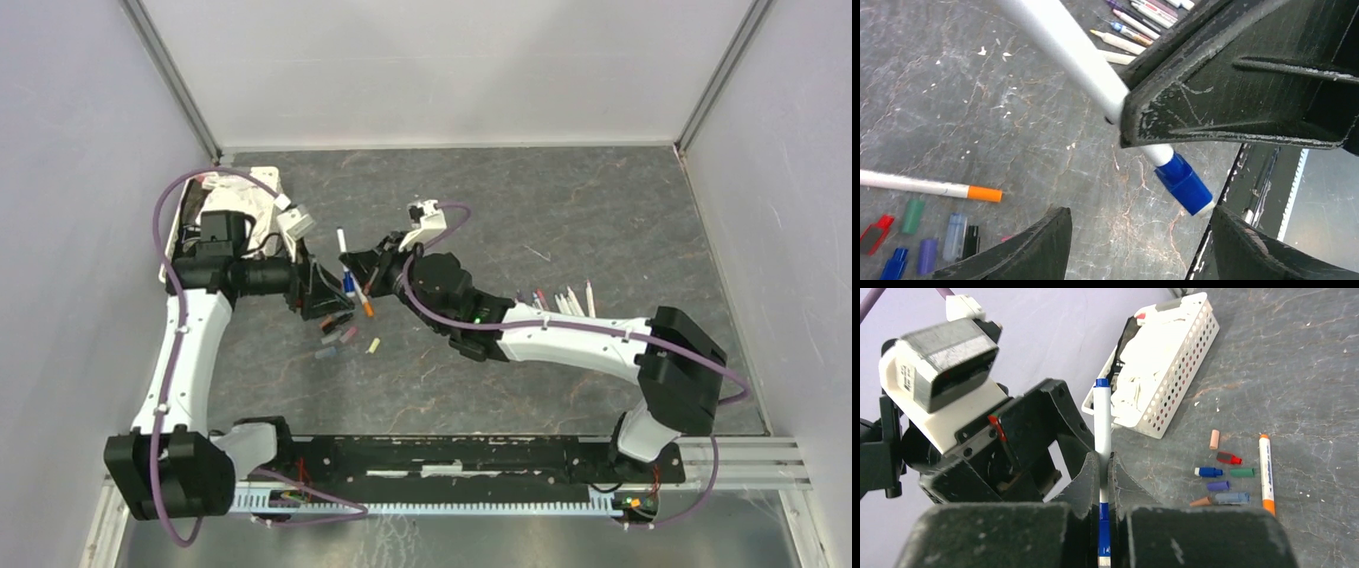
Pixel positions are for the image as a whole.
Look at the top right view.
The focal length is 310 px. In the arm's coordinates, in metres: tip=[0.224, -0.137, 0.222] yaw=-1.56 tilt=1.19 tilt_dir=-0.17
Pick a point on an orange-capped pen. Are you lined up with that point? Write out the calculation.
Orange-capped pen: pixel (919, 186)
Where the gripper would land if it went straight down: (1140, 214)
Gap right in the picture ≈ -0.133 m
Gap up in the picture ≈ 0.046 m
Picture right, in the arm's axes = (cos(yaw), sin(yaw)) = (cos(-1.56), sin(-1.56)) = (0.011, -1.000)
Picture up, in the arm's axes = (-sin(yaw), cos(yaw)) = (1.000, 0.011)
Move = gap right * picture right + gap up * picture up = -0.133 * (0.011, -1.000) + 0.046 * (1.000, 0.011) = (0.045, 0.134) m
Target = tip + move = (0.224, -0.137) + (0.045, 0.134) = (0.269, -0.003) m
Distance to move = sqrt(0.045^2 + 0.134^2) = 0.141 m
Lined up (within 0.02 m)? 0.141 >= 0.02, so no
